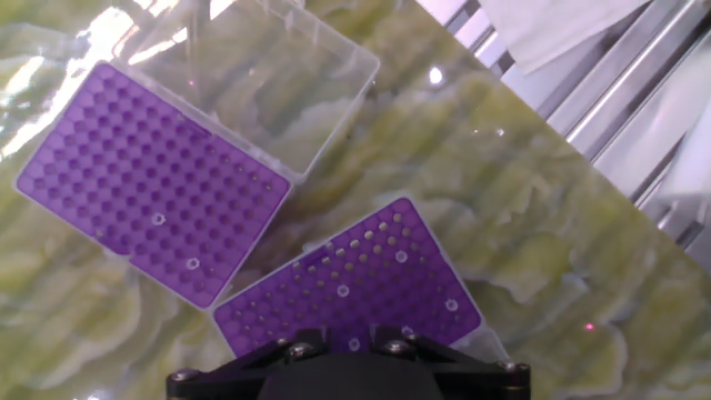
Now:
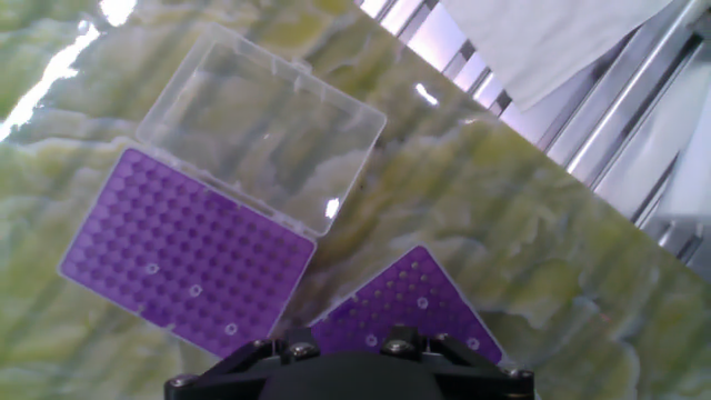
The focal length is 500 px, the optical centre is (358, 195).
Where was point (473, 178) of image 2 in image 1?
[467, 139]
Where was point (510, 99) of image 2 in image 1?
[513, 61]
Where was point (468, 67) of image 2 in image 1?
[471, 23]
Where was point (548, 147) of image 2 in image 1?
[549, 114]
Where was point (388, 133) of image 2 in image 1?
[381, 84]
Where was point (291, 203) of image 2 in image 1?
[273, 148]
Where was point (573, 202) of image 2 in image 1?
[570, 174]
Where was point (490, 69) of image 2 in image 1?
[494, 28]
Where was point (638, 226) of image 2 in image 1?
[637, 206]
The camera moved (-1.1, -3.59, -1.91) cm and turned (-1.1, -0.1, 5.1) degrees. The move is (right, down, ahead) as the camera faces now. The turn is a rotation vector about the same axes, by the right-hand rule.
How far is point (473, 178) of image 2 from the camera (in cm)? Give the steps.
In image 1: (467, 139)
Lens distortion: small
Corrected for the turn = (467, 139) rotated by (1.1, 0.1, -5.1) degrees = (462, 120)
Shift in y = 120 − 178 = -58 px
Pixels from centre = 120 − 195 = -75 px
Depth = (focal length × move down − pixels from centre × move ahead) / shift = (500 × (-3.59) − (-75) × (-1.91)) / (-58) = (-1795 − 143.25) / (-58) = -1938.25 / (-58) = 33.4 cm
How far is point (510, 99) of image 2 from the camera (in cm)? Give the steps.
In image 1: (513, 61)
Lens distortion: small
Corrected for the turn = (513, 61) rotated by (1.1, 0.1, -5.1) degrees = (502, 37)
Shift in y = 37 − 99 = -62 px
Pixels from centre = 37 − 195 = -158 px
Depth = (focal length × move down − pixels from centre × move ahead) / shift = (500 × (-3.59) − (-158) × (-1.91)) / (-62) = (-1795 − 301.78) / (-62) = -2096.78 / (-62) = 33.8 cm
